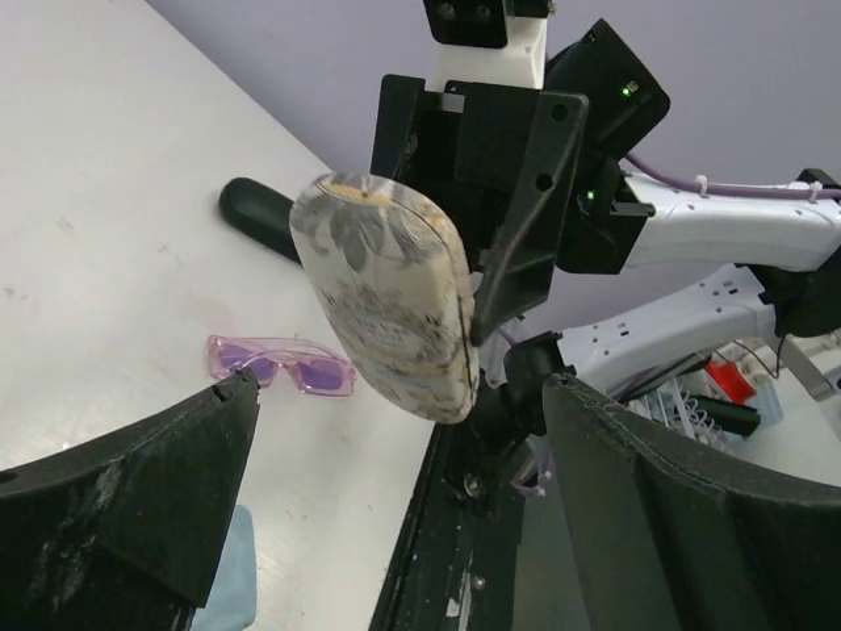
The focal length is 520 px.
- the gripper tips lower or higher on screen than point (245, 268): lower
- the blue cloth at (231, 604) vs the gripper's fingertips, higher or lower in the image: lower
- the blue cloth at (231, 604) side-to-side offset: left: 12.1 cm
